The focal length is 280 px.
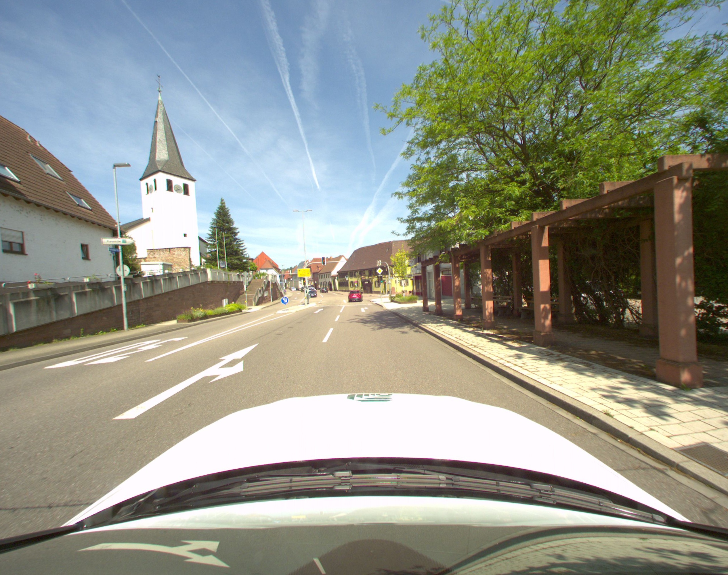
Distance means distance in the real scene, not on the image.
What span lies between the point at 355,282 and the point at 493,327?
55.1 meters

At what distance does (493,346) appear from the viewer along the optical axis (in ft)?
21.7

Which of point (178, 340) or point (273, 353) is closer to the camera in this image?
point (273, 353)

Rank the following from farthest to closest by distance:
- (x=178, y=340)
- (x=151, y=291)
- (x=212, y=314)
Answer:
(x=212, y=314)
(x=151, y=291)
(x=178, y=340)

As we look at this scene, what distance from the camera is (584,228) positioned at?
708 cm

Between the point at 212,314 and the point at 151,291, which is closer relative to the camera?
the point at 151,291

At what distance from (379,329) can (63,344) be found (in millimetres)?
11424

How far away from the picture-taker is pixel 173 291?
21.0 meters

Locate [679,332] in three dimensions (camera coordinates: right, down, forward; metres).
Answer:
(7.08, 0.99, 6.22)

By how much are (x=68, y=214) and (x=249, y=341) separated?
55.5 feet

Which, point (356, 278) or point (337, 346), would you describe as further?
point (356, 278)

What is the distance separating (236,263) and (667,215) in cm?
5556

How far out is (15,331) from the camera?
9095 millimetres

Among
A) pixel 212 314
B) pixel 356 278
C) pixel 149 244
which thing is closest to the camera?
pixel 212 314

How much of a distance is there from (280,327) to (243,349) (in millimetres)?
4784

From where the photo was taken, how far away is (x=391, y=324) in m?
12.5

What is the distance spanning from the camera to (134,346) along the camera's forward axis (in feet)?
30.3

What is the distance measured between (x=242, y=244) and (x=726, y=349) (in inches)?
2317

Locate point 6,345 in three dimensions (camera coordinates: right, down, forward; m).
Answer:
(-11.31, 1.81, 8.89)

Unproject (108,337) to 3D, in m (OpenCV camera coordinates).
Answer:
(-10.86, 2.08, 11.92)

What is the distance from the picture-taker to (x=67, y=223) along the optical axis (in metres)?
17.3

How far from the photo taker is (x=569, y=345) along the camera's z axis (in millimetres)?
6111

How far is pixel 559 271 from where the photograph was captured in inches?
361
